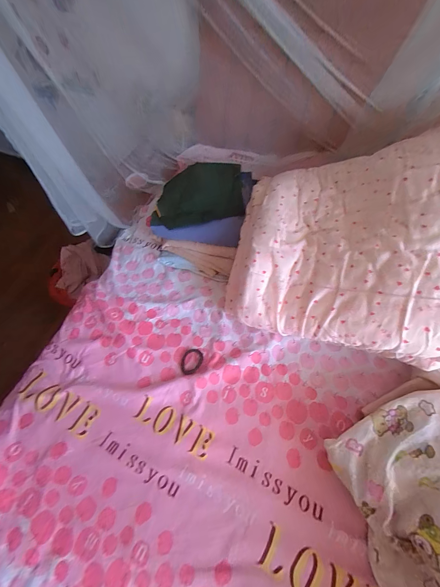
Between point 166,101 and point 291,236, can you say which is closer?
point 291,236

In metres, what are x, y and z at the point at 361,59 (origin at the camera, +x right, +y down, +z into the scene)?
(0.425, -0.700, 0.746)

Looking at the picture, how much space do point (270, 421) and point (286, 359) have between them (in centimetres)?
14.7

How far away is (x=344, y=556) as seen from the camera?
0.44 meters

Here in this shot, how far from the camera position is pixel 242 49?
681mm

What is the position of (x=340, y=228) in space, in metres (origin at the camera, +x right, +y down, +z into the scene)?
(0.259, -0.141, 0.536)

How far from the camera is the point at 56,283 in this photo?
59.30 inches

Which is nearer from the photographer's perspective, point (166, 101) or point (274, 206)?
point (274, 206)

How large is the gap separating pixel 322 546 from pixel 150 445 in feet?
1.22

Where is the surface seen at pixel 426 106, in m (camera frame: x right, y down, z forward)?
(0.469, -0.425, 0.565)

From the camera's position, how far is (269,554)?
0.45 meters

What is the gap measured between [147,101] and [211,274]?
2.688ft

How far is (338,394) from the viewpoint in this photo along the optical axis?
0.57 m

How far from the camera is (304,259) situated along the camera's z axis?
54.9cm

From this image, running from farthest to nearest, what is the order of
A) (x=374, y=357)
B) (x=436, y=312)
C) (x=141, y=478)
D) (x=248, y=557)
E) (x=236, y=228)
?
(x=236, y=228), (x=374, y=357), (x=141, y=478), (x=248, y=557), (x=436, y=312)

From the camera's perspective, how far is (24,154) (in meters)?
0.70

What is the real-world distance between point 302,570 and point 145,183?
118.3 cm

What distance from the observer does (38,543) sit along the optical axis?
47.8 cm

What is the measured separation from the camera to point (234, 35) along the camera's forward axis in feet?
2.03

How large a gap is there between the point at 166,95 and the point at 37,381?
111.4 centimetres

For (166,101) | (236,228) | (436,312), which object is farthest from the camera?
(166,101)

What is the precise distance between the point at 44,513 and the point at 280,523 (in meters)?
0.47

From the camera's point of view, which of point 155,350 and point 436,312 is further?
point 155,350
